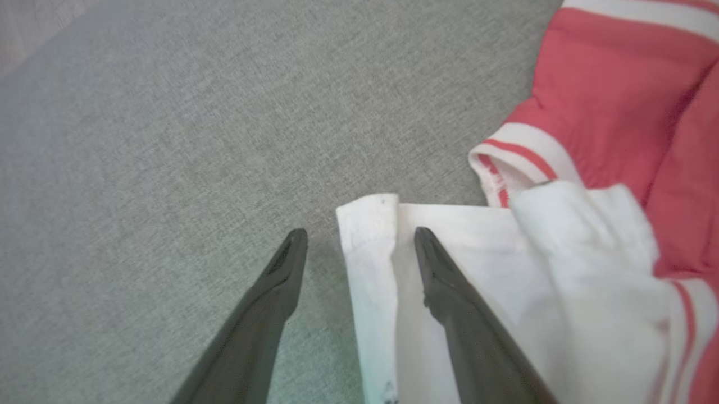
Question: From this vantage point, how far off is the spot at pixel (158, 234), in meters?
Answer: 0.114 meters

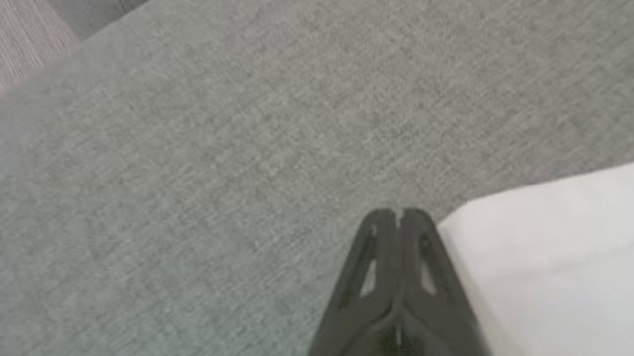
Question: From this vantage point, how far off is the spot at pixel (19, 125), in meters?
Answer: 0.150 meters

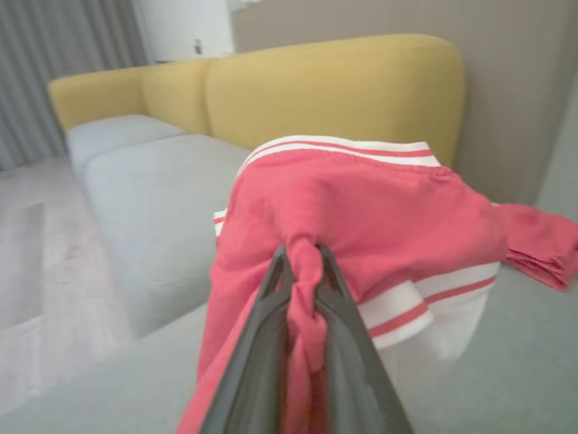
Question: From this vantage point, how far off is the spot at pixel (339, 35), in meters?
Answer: 1.063 meters

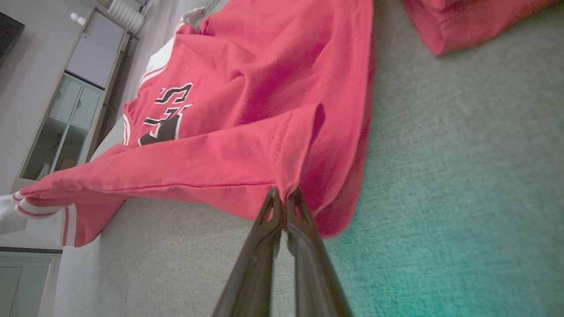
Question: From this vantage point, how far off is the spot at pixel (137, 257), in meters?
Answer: 0.222 meters

